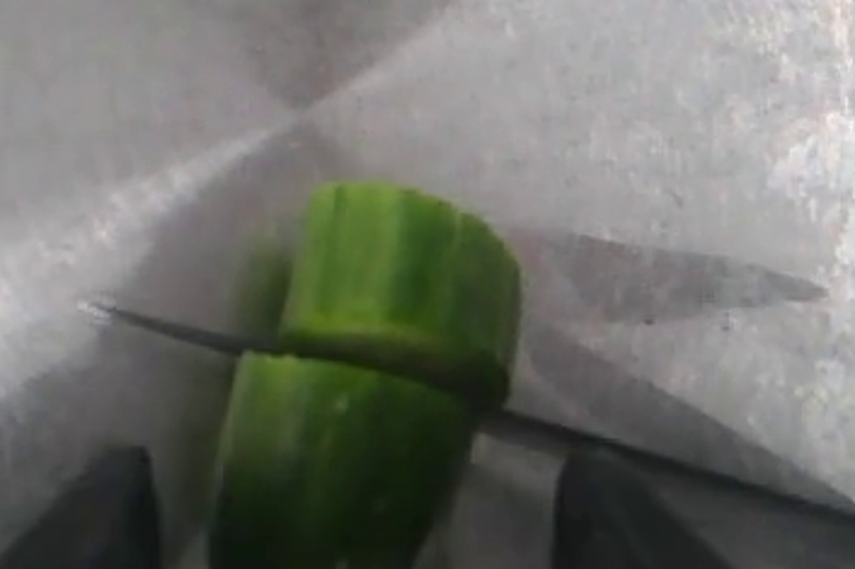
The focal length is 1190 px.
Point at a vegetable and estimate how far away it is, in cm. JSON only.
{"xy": [345, 446], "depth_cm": 10.4}
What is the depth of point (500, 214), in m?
0.143
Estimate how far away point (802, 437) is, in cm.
15.0
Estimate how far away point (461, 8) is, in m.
0.149
